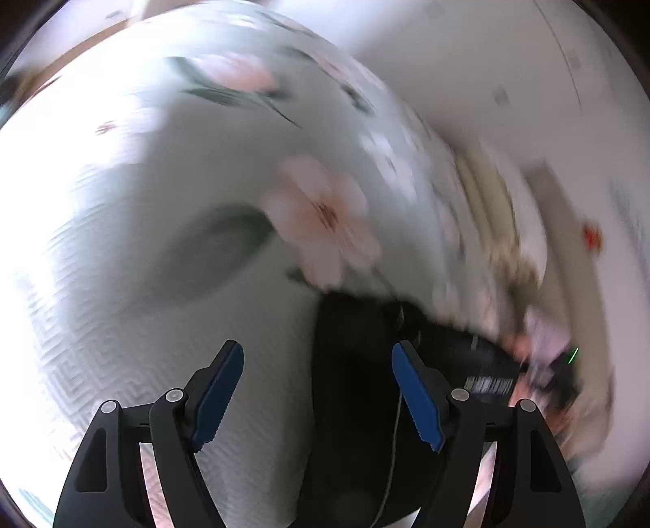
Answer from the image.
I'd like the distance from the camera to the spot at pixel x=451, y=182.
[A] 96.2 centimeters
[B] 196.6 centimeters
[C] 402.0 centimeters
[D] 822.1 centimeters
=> A
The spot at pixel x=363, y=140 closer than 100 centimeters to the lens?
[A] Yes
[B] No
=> A
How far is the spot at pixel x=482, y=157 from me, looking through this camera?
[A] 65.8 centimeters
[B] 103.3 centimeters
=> B
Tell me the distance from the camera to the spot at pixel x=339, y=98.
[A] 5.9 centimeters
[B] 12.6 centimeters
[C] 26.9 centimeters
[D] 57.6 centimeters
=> D
